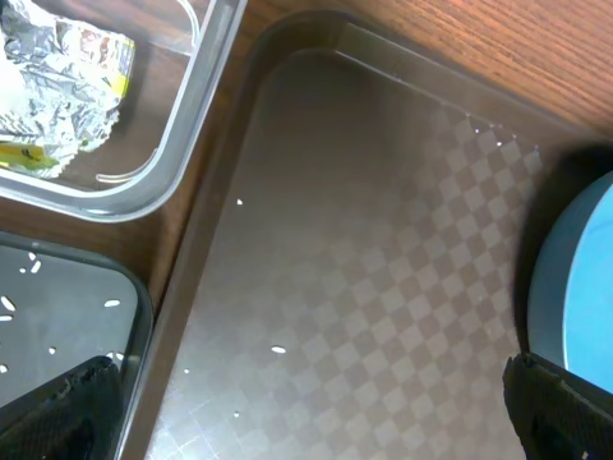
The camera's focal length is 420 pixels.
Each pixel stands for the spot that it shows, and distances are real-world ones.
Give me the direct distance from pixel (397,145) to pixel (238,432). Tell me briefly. The distance of pixel (397,145) from pixel (238,432) is about 17.2cm.
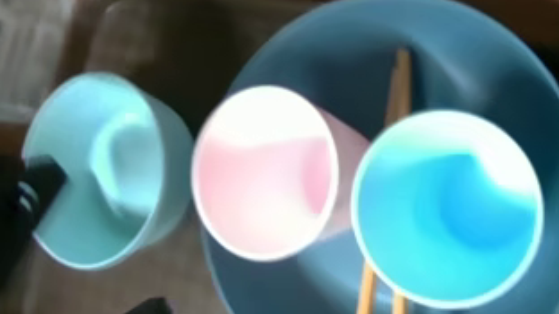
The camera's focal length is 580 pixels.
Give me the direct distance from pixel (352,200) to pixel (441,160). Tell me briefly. The distance of pixel (352,200) from pixel (441,160) is about 8.3cm.
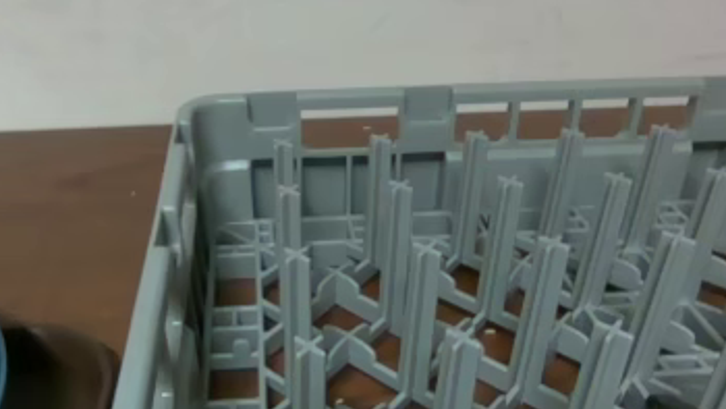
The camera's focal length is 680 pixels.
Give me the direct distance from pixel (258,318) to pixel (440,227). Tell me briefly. The distance of pixel (258,318) from pixel (440,227) is about 14.4cm.
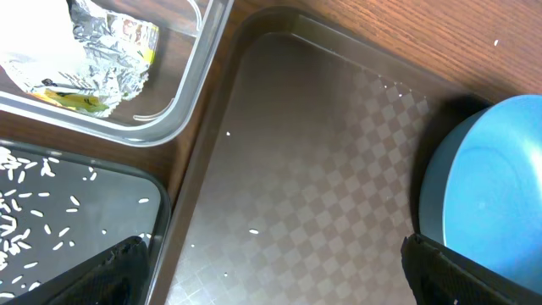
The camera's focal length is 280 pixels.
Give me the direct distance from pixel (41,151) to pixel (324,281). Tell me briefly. The distance of pixel (41,151) from pixel (324,281) is about 22.5cm.
